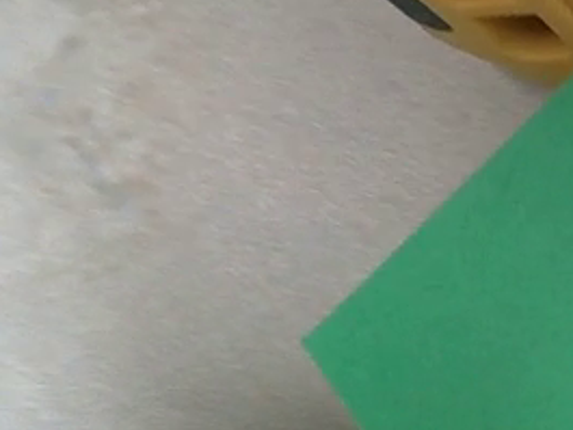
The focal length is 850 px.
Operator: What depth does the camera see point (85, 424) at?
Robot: 13.2 cm
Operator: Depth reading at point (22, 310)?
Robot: 13.6 cm
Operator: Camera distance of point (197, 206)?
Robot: 13.9 cm
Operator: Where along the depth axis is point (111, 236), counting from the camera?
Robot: 13.8 cm
